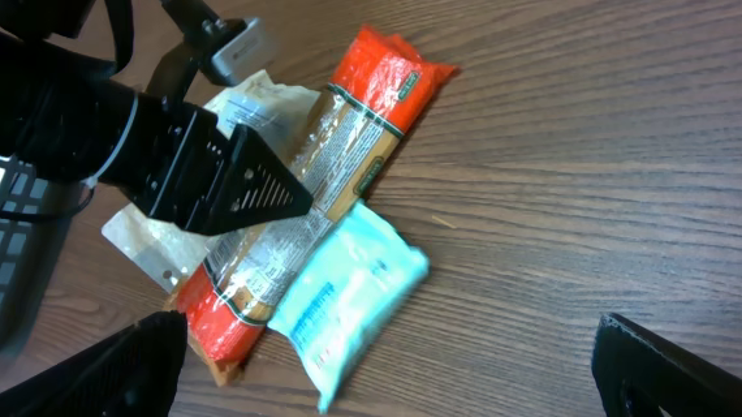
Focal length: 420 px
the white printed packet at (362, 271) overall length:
11.0 centimeters
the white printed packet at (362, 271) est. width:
6.9 centimeters
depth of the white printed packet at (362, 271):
28.5 centimeters
